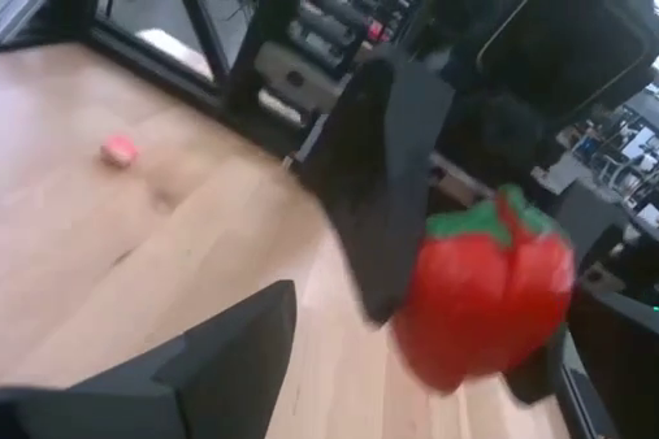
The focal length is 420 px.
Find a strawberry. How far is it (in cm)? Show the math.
Position in the image: (489, 292)
Edges: (392, 326), (572, 250)
Size in pixels = √((572 - 392)² + (326 - 250)²) = 195 px
Physical size ≈ 4.7 cm
Depth = focal length · physical size / size in pixels = 420 · 4.7 / 195 = 10.1 cm
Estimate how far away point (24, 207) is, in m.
0.312
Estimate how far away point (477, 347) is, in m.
0.097
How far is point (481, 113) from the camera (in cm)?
16.4
